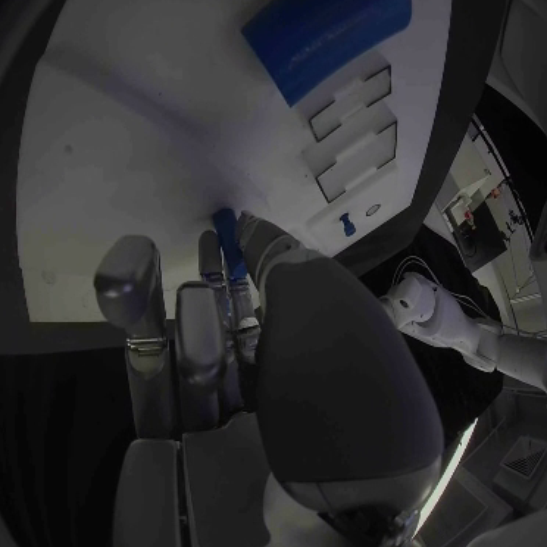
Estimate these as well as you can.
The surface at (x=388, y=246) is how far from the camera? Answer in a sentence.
I'd say 475 millimetres.
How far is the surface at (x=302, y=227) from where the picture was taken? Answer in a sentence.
I'd say 213 millimetres.
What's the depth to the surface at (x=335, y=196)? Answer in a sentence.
It's about 156 millimetres away.
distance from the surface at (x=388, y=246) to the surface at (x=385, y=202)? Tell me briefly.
Somewhere around 292 millimetres.
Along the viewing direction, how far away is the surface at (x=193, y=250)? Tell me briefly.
Somewhere near 148 millimetres.
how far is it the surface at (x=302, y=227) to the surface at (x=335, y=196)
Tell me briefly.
62 millimetres
